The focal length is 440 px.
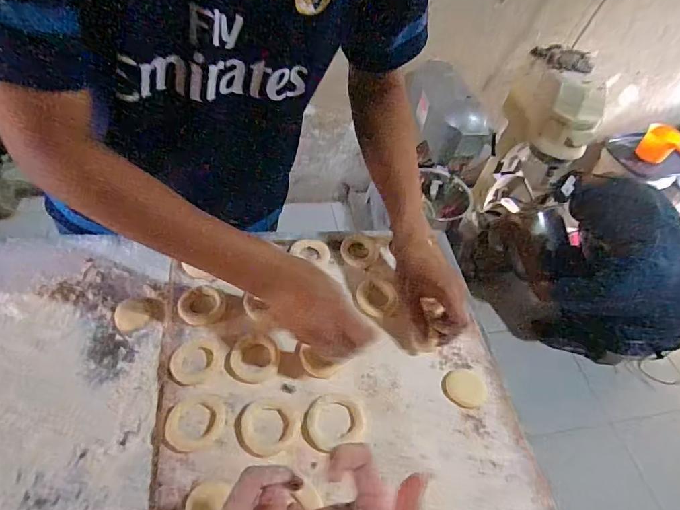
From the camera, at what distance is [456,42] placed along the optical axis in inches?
66.80

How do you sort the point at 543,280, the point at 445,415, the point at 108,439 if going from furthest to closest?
1. the point at 543,280
2. the point at 445,415
3. the point at 108,439

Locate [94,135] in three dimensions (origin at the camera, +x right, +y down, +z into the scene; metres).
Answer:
(-0.285, -0.138, 0.503)

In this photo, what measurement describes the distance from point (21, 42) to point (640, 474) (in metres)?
2.10

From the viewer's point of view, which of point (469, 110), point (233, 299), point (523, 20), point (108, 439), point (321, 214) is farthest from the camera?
point (321, 214)

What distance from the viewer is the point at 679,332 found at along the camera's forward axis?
148.0 cm

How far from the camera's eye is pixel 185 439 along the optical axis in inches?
19.07

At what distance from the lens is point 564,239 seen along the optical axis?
1.74 m

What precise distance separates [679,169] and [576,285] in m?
0.73

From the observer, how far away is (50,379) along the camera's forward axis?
0.53 m

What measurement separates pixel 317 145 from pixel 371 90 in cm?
133.2

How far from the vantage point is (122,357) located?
0.56 m

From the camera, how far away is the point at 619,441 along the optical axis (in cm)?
165.1

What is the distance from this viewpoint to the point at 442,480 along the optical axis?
50.4cm

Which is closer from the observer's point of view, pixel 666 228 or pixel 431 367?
pixel 431 367

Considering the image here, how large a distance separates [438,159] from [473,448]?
1.16m

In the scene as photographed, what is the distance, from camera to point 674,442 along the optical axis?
1.54 metres

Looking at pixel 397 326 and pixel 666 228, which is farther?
pixel 666 228

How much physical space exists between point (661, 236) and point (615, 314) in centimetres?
31.7

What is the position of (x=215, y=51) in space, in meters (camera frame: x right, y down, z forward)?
(-0.135, -0.221, 0.476)

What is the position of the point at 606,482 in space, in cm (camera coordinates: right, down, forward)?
(101.5, 86.6, 166.6)

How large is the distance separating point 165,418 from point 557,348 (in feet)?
5.63
